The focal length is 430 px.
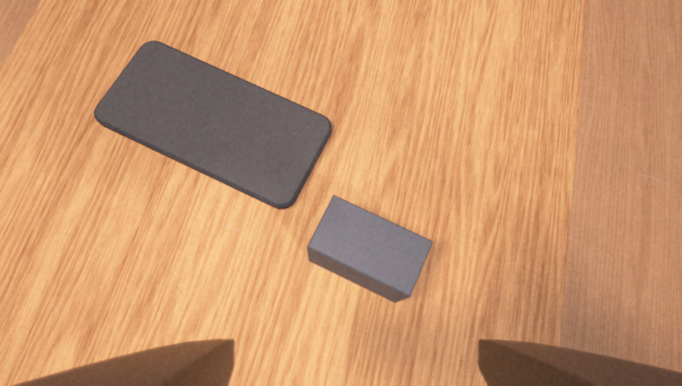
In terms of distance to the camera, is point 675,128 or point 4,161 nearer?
point 4,161

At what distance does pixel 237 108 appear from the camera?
305 mm

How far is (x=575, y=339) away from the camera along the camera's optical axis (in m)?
0.28

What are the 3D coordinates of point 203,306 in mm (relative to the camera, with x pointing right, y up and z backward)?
(-86, -71, -272)

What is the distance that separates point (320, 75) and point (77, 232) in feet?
0.65

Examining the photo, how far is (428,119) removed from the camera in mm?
319

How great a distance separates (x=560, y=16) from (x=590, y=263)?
0.659 ft

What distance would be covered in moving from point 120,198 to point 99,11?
154mm

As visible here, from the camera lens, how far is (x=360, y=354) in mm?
268

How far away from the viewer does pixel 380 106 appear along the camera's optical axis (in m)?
0.32

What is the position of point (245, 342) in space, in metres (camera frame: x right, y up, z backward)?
(-0.058, -0.092, -0.266)

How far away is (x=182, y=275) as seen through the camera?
10.90 inches

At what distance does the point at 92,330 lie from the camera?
264mm

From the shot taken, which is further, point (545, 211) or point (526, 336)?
point (545, 211)

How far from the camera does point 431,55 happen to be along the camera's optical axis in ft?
1.10

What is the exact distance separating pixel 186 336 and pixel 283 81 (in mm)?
187

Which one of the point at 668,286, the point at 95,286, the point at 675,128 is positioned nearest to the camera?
the point at 95,286
